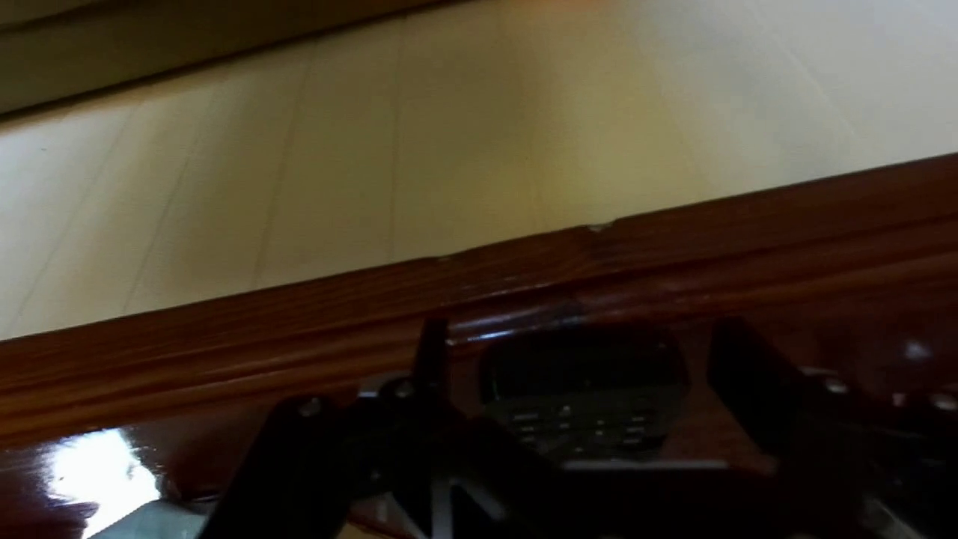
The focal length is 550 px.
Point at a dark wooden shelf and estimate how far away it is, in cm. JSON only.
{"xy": [224, 360], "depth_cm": 17.9}
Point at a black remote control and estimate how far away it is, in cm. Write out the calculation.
Pixel: (591, 407)
Edges: (479, 398), (687, 387)
Span in pixels = √((687 - 479)² + (398 - 387)²) = 208 px
Real span ≈ 6.0 cm
Distance from the camera = focal length · real span / span in pixels = 550 · 6.0 / 208 = 15.9 cm
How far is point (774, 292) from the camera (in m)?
0.158
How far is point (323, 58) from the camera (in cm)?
46.5
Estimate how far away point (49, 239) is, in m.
0.386
